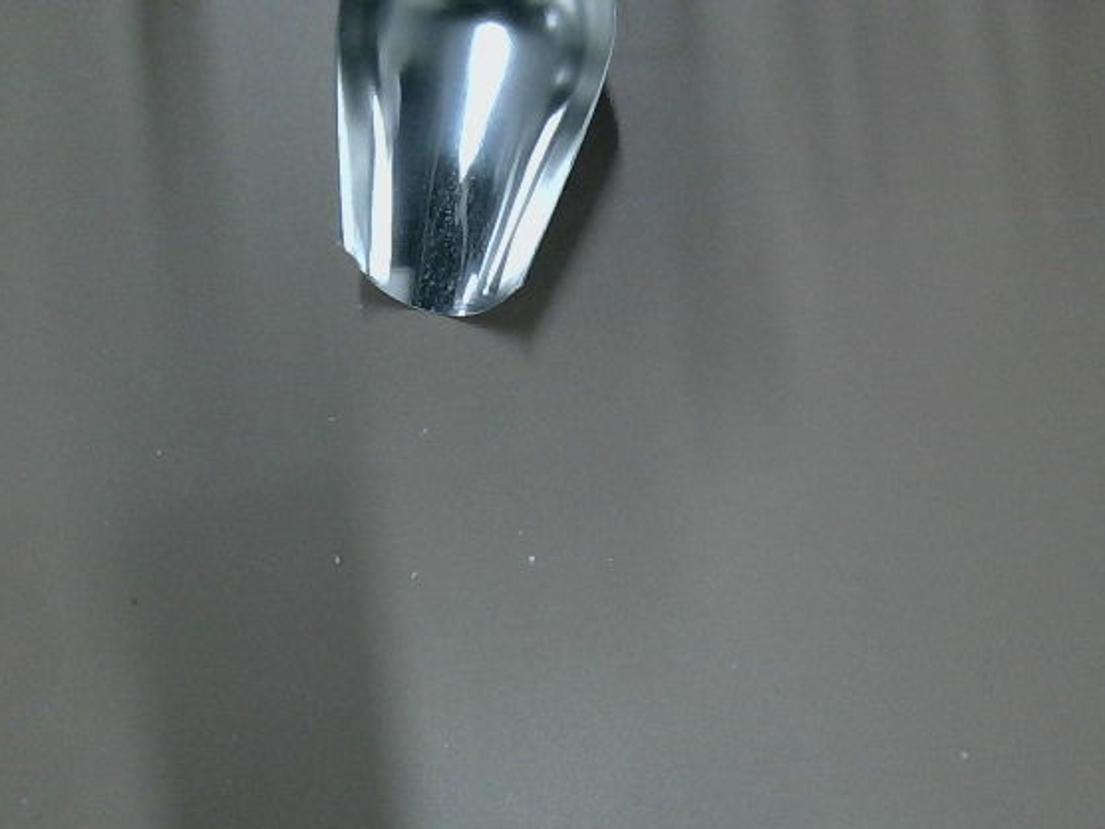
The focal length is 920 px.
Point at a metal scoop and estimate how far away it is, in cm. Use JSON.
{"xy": [468, 98], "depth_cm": 33.3}
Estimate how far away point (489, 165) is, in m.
0.34
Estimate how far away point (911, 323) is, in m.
0.36
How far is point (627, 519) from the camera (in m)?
0.36
